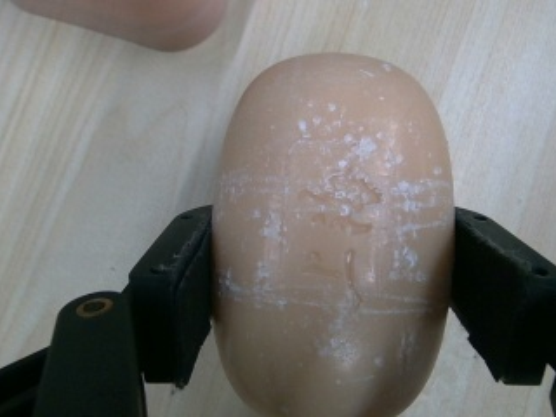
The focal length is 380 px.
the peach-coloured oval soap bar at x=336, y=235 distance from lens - 0.072 m.
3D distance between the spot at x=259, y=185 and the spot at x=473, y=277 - 0.050 m.
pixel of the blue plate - Not in view.
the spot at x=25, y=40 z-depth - 0.141 m.
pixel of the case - No case visible.
